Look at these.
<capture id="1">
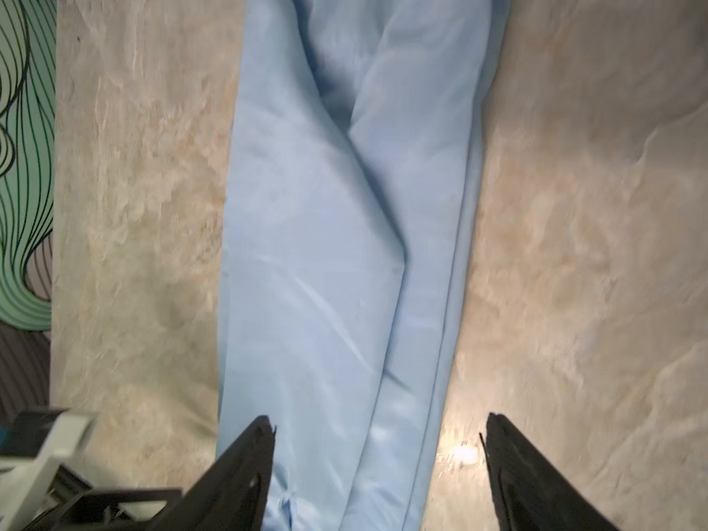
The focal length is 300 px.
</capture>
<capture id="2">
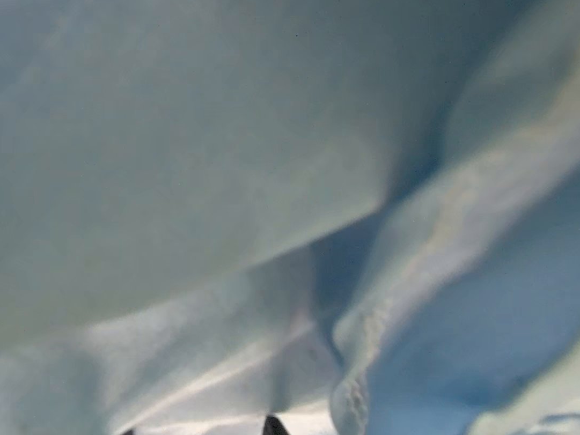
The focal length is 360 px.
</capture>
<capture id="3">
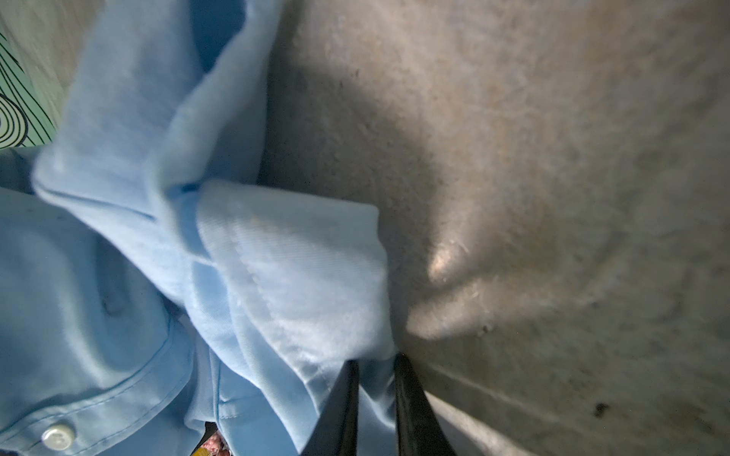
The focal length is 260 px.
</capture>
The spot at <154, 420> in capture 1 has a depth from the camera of 426 mm.
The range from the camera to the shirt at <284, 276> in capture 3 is 69 mm.
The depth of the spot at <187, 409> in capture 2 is 86 mm.
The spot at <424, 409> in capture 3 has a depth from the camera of 65 mm.
